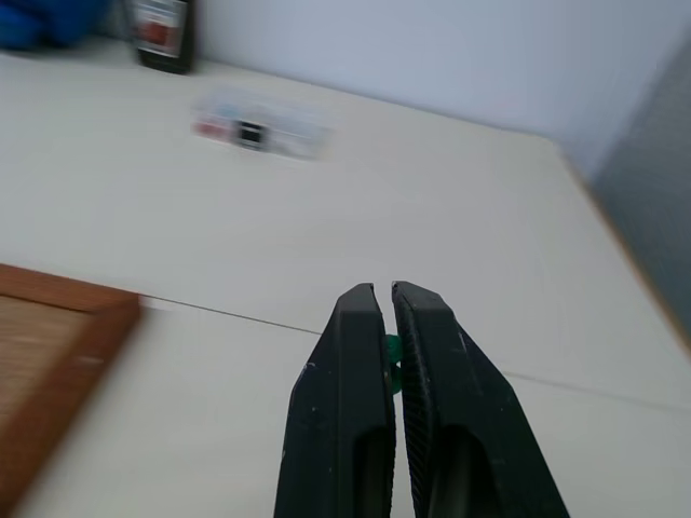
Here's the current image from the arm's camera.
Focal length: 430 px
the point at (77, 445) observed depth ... 176 mm.
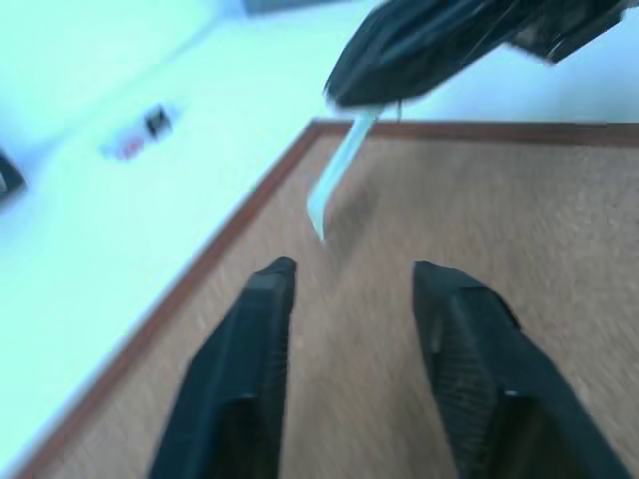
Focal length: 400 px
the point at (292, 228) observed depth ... 245 mm.
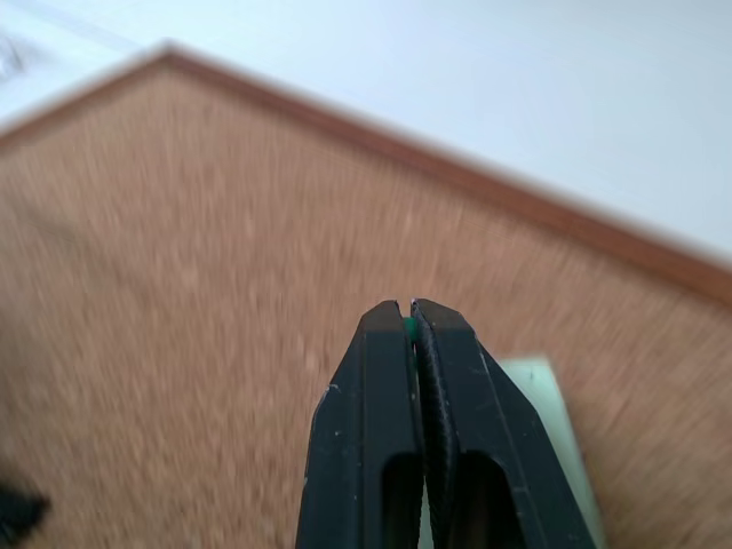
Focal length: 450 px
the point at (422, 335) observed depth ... 84 mm.
